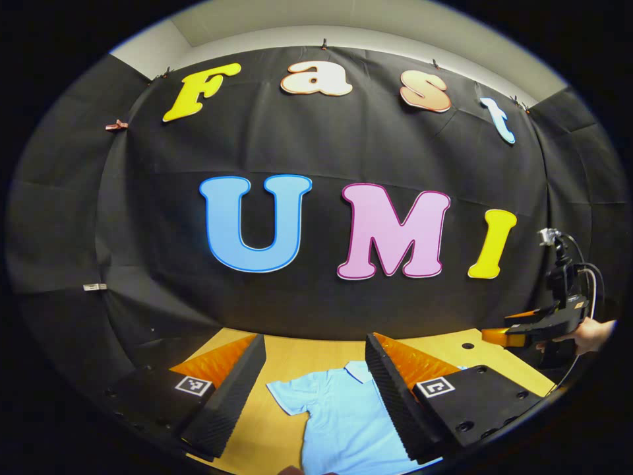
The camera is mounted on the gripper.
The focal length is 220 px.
Question: What distance is the spot at pixel (432, 138) from the camera at?
Answer: Depth: 569 mm.

Question: Where along the depth axis is the spot at pixel (468, 286), counting from the camera?
Answer: Depth: 643 mm.

Question: depth from camera for the spot at pixel (448, 207)
Answer: Looks like 598 mm.

Question: How far back from the lens is the spot at pixel (144, 193)?
Answer: Estimated at 558 mm.

Question: Checking: how far is the spot at pixel (328, 207) from my camera right now?
Answer: Looks like 596 mm.

